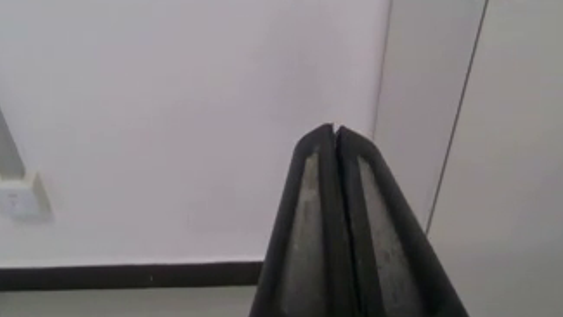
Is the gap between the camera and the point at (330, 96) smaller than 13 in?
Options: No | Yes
No
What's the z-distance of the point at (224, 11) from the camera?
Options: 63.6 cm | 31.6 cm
63.6 cm
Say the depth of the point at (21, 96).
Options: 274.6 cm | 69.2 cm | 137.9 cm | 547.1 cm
69.2 cm
